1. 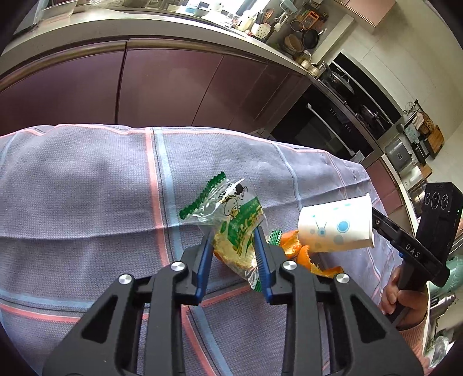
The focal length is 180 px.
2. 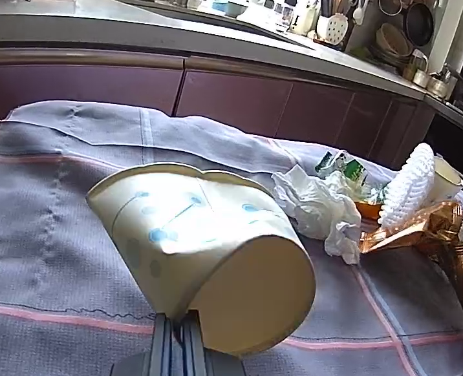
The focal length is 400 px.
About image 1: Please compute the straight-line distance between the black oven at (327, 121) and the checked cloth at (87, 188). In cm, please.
154.8 cm
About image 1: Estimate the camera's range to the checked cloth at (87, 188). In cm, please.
9.3 cm
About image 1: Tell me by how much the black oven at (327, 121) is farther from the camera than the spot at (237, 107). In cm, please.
37.9 cm
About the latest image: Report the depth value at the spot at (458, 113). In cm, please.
155.5 cm
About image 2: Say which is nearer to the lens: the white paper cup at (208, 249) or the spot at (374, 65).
the white paper cup at (208, 249)
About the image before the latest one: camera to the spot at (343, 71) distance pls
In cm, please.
120.9 cm
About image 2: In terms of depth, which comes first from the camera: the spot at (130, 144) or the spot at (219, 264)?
the spot at (219, 264)
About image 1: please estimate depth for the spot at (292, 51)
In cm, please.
133.0 cm
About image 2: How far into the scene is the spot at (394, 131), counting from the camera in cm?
160.5 cm
